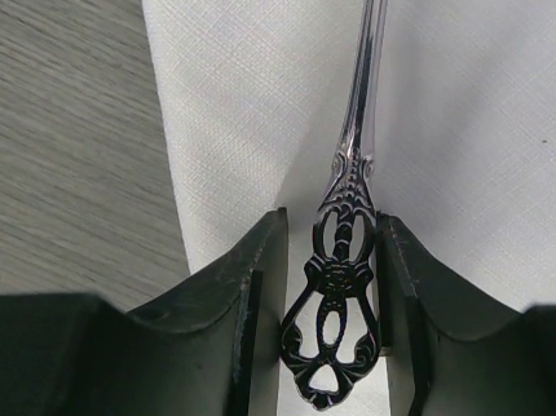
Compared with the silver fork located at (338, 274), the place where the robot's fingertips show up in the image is higher.
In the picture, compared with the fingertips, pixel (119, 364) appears lower.
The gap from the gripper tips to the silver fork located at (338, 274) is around 1.0 inches.
